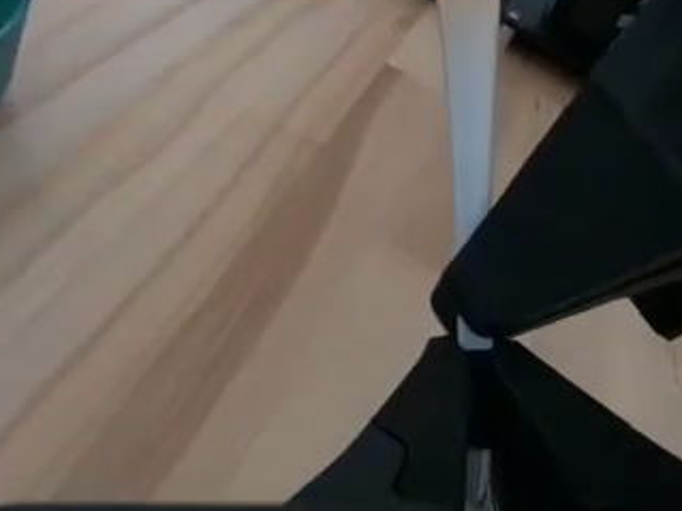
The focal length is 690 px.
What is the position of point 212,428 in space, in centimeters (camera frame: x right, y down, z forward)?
(-4.4, 6.1, 25.1)

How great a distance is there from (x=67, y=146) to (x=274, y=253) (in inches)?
4.07

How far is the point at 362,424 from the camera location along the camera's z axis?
26.9cm

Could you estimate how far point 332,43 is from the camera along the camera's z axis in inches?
17.71

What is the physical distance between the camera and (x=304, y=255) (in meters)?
0.320

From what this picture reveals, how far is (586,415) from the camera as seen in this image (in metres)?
0.075

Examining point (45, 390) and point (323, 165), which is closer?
point (45, 390)

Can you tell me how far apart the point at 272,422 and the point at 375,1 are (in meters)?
0.353

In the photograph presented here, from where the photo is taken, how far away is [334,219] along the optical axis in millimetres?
341

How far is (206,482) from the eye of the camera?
0.781 ft

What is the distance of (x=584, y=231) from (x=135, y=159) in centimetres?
26.9

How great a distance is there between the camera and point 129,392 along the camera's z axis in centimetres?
25.2

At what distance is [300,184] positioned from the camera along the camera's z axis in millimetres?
351

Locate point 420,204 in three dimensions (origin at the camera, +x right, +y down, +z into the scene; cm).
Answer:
(4.3, -2.7, 36.7)

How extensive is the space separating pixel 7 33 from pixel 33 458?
0.527ft

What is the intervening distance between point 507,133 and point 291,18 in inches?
6.26

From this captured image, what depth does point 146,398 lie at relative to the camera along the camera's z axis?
0.828 ft

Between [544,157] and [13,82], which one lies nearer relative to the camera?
[544,157]

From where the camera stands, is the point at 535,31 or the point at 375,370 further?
the point at 535,31

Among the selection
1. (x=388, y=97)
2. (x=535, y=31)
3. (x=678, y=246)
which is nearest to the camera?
(x=678, y=246)

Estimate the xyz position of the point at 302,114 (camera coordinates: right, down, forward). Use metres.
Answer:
(-0.020, -0.079, 0.391)

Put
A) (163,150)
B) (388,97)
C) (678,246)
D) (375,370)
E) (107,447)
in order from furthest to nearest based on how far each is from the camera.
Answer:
1. (388,97)
2. (163,150)
3. (375,370)
4. (107,447)
5. (678,246)

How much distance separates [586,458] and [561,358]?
27.1 cm
